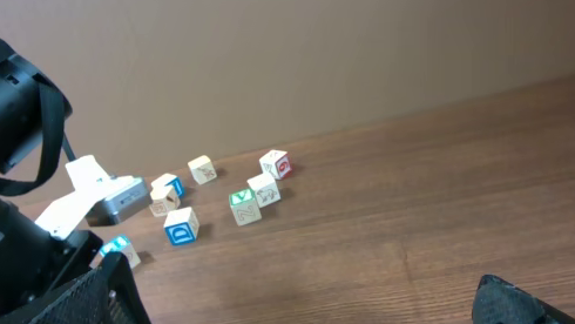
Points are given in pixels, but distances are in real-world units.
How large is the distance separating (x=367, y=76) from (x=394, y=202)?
0.246 meters

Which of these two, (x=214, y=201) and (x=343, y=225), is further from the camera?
(x=214, y=201)

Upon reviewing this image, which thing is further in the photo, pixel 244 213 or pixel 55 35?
pixel 55 35

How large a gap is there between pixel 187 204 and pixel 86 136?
245mm

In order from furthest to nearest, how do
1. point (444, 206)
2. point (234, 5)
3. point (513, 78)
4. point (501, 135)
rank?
point (513, 78)
point (234, 5)
point (501, 135)
point (444, 206)

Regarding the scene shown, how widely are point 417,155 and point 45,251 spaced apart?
416 mm

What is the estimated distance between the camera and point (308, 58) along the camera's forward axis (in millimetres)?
576

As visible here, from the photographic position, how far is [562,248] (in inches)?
12.14

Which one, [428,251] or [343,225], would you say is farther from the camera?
[343,225]

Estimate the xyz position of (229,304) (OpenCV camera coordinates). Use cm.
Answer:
(-5.3, 13.1, 35.2)

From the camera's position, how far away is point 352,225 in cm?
40.4

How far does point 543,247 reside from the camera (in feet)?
1.031

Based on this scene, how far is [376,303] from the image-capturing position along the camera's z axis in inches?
12.22

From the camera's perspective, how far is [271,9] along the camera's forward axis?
543 mm

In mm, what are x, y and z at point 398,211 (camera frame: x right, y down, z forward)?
(118, 53, 404)

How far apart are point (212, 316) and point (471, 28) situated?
1.713 ft

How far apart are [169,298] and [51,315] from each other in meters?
0.331

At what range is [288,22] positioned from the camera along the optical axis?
0.552m

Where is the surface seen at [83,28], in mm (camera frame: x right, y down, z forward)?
(-301, -197, 558)

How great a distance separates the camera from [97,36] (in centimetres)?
56.3

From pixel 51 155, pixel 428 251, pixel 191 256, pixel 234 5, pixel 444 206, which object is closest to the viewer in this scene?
pixel 51 155

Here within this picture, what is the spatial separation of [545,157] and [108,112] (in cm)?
61.7

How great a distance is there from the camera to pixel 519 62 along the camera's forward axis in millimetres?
577
